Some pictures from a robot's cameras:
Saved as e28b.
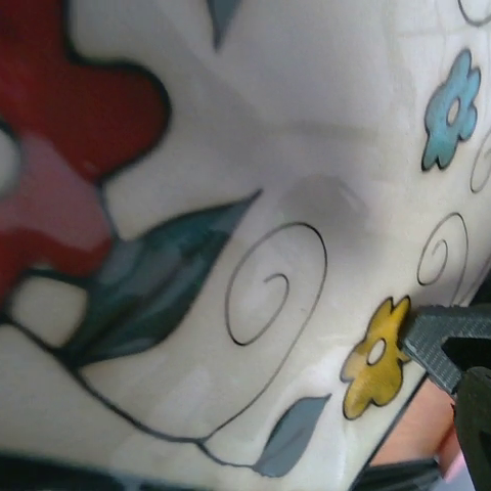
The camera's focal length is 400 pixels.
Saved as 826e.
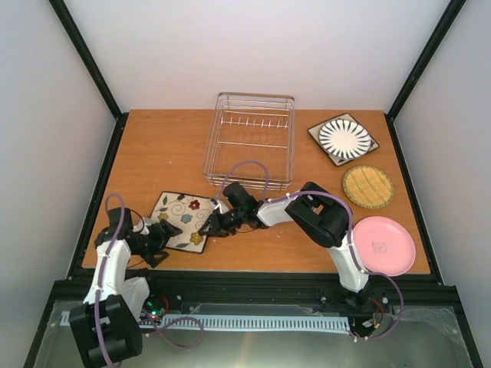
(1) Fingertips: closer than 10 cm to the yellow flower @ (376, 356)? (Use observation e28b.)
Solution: Yes.
